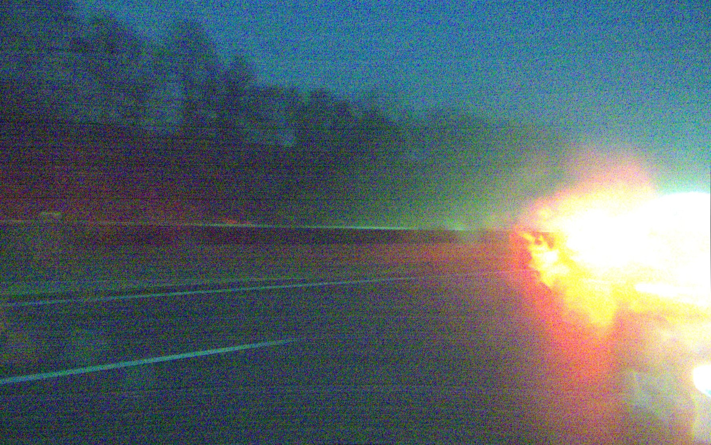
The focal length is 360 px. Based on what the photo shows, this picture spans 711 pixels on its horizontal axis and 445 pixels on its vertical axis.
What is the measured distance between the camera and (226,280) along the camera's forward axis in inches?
363

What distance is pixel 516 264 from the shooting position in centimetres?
1469

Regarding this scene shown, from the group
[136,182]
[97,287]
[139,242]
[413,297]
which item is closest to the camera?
[413,297]

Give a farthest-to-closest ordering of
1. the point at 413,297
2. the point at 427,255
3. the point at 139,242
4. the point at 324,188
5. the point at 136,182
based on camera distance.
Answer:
the point at 324,188 → the point at 136,182 → the point at 427,255 → the point at 139,242 → the point at 413,297

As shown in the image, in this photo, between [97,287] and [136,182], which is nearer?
[97,287]

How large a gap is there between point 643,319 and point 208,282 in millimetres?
8748

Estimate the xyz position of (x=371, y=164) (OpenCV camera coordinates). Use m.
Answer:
(1.80, -8.14, 50.65)

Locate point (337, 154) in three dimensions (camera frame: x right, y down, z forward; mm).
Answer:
(-3059, -10084, 54554)

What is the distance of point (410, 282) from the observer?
9281 millimetres

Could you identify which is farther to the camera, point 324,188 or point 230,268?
point 324,188

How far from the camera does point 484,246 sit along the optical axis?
1411 centimetres

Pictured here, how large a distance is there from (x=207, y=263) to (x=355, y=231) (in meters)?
4.41

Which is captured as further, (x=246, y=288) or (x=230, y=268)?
(x=230, y=268)

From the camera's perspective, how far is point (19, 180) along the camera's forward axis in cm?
2965

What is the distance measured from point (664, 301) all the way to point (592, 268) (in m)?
0.98

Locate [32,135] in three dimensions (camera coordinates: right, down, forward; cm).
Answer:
(-3580, -942, 4003)

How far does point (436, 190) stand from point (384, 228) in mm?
41191

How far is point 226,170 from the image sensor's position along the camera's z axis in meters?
39.1

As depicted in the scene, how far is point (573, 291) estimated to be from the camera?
6018 mm

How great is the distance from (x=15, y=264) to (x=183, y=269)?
3119 millimetres

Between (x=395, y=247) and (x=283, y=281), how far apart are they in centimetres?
448

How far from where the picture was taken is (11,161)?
29.1 metres

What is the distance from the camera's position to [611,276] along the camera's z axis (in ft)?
18.5
